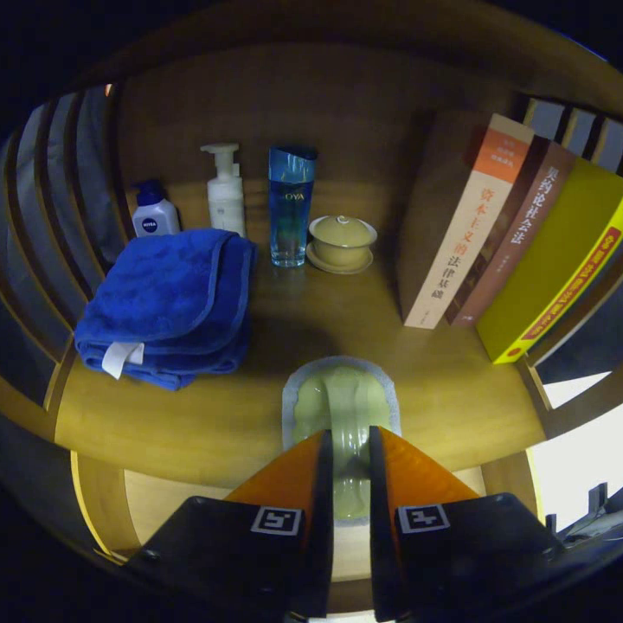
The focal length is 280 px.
Q1. Suppose the mustard-yellow lidded cup gets carried past the white pump bottle located at [225, 193] to its far side. Would it go right or left across the image?
A1. Left.

Q2. If someone pokes the left side of the white pump bottle located at [225, 193] from the camera's perspective, does it slide farther or closer with respect to the mustard-yellow lidded cup?
A2. Closer.

Q3. If this photo were mirrored left to right, would the deep blue folded towel located at [168, 304] end up on the left half?
A3. No.

Q4. To slide the deep blue folded towel located at [168, 304] toward the centre of the photo, which side of it should you push on, left or right?
A4. Left.

